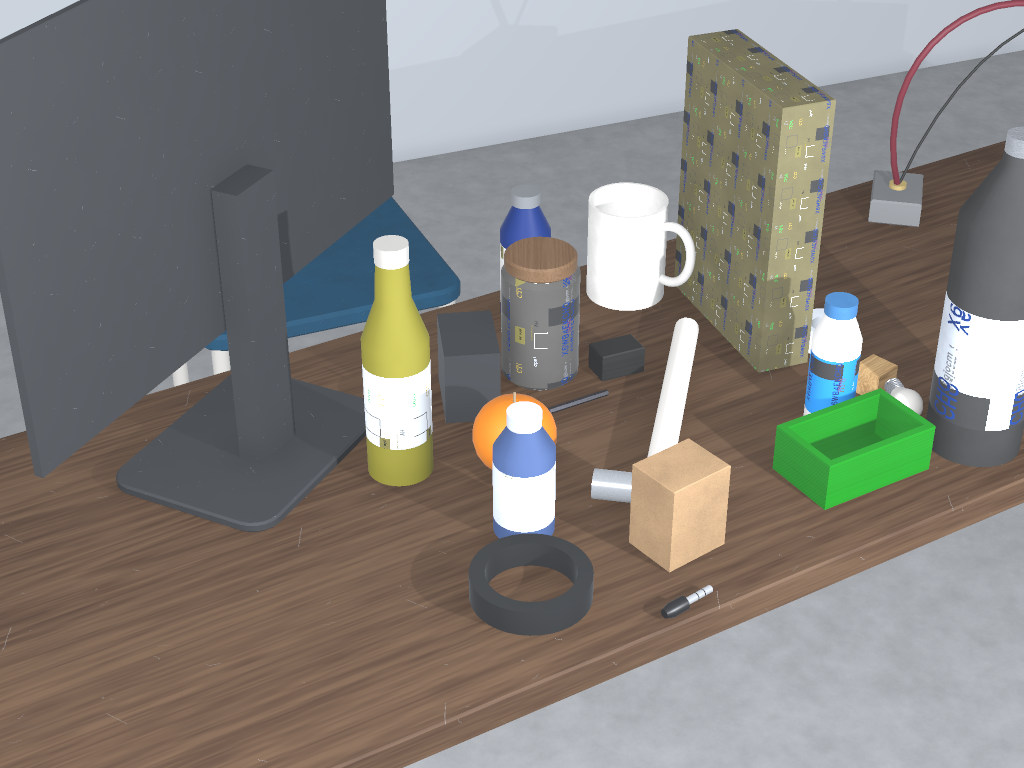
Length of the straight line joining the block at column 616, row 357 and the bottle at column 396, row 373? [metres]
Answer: 0.29 m
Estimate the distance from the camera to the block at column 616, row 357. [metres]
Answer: 1.65 m
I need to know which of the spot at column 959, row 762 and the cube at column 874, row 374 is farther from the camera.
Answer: The spot at column 959, row 762
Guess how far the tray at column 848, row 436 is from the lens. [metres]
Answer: 1.56 m
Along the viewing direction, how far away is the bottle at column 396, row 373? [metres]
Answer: 1.45 m
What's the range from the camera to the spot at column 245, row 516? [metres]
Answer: 1.46 m
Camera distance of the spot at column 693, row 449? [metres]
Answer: 1.42 m
